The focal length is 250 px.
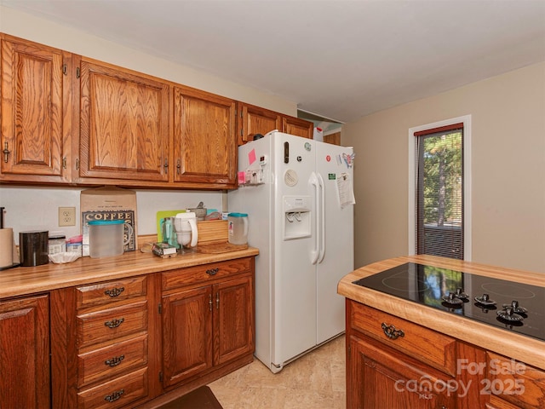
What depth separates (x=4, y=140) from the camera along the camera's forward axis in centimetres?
135

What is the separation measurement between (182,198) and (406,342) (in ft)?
6.44

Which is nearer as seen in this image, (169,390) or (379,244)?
(169,390)

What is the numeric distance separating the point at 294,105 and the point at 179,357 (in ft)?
8.53

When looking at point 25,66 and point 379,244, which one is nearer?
point 25,66

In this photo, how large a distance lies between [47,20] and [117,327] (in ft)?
6.33

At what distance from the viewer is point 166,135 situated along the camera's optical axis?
1.87 m

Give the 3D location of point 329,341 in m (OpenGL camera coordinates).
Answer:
(0.54, -1.27, -2.36)

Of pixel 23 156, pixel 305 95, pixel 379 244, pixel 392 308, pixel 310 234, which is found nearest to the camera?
pixel 392 308

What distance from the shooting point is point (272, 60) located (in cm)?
202

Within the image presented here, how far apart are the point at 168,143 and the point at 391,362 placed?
1.87m

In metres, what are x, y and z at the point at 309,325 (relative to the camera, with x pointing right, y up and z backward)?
(0.31, -1.00, -2.10)

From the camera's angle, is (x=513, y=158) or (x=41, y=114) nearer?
(x=41, y=114)

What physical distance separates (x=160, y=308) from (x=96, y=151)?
3.53 ft

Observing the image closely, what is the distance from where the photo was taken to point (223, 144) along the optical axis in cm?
215

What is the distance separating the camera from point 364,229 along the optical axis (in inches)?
132

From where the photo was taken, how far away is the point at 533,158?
209 centimetres

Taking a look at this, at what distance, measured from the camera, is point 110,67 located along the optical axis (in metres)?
1.64

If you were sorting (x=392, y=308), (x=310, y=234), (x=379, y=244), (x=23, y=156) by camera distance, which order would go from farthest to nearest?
(x=379, y=244)
(x=310, y=234)
(x=23, y=156)
(x=392, y=308)

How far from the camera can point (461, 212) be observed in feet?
8.43

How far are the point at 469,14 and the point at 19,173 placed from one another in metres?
2.78

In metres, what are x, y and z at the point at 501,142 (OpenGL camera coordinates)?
(2.04, 0.55, -2.26)

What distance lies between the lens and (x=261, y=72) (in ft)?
7.29
